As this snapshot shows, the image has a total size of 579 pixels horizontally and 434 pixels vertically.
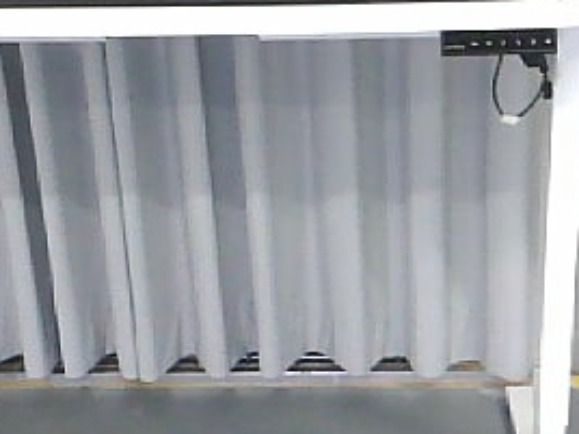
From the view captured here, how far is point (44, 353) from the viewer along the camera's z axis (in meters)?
2.138

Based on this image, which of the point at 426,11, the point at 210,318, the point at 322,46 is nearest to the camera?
the point at 426,11

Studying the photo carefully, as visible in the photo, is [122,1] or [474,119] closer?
[122,1]

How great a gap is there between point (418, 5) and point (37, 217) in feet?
3.558

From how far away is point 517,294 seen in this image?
2024mm

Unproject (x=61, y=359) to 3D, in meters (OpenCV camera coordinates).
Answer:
(-0.451, 0.287, 2.174)

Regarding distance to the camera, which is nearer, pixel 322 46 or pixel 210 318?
pixel 322 46

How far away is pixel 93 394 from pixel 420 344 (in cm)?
64.7

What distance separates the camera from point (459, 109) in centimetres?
193.7

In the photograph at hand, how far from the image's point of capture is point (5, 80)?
1.969 meters

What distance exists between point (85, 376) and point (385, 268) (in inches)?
24.97

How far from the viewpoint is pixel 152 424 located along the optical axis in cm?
200.9

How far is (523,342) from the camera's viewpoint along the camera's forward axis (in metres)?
2.059

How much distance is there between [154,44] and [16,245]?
0.468 metres

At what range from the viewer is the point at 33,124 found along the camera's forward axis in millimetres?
1977

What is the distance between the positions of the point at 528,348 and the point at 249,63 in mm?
766

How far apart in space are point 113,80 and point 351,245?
0.519 meters

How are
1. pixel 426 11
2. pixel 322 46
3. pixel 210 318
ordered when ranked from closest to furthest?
1. pixel 426 11
2. pixel 322 46
3. pixel 210 318

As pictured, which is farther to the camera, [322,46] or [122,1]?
[322,46]

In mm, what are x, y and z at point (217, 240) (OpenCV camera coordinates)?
(-136, 47, 2059)

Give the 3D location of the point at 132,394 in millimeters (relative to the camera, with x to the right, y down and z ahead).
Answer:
(-305, 350, 2119)

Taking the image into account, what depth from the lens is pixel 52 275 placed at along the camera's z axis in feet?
6.798

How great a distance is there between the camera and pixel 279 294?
81.59 inches
